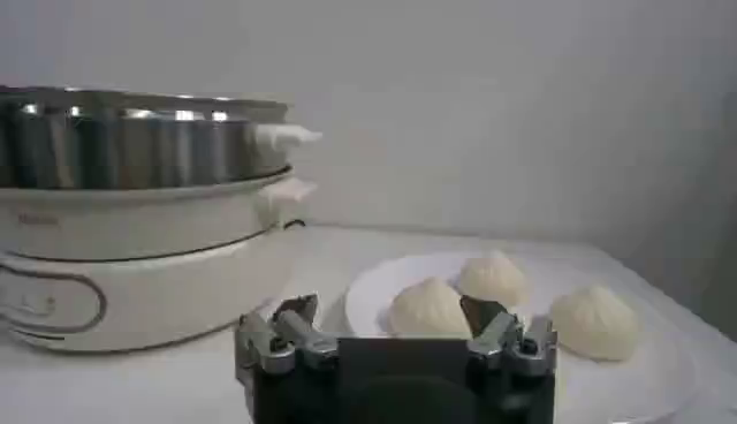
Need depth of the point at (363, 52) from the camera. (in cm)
68.4 cm
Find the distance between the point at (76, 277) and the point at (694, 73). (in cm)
91.0 cm
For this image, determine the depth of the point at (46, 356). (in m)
0.339 m
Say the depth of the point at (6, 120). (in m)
0.261 m
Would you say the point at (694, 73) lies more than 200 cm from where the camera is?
no
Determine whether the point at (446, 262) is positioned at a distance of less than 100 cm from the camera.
yes
